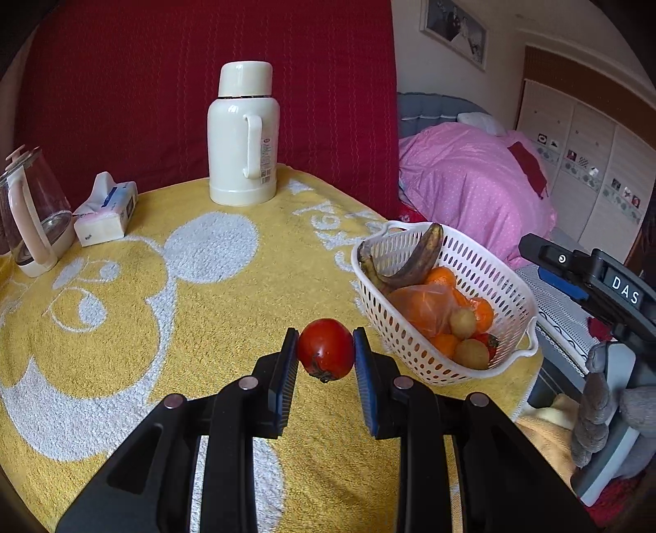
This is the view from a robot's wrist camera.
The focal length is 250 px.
[request] need distance the surface at column 338, row 91 to the surface at column 518, row 188
I need it in centimeters. Leave out the unit.
[reply] 94.7
[request] The surface at column 229, row 285 to the surface at column 484, row 250, how far (centimeters)? Leave out the unit.
[reply] 28.6
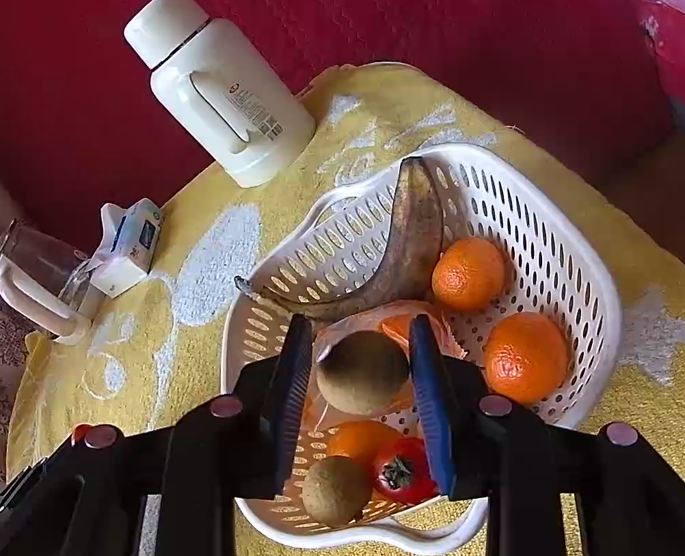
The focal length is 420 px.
[request] need distance the surface at column 579, row 37 to the surface at column 400, row 488
I need it in centimeters. Leave out the unit.
[reply] 109.8
[request] The surface at column 28, row 382 to the surface at column 118, row 374, how far (centimeters)? Leave out the unit.
[reply] 33.3
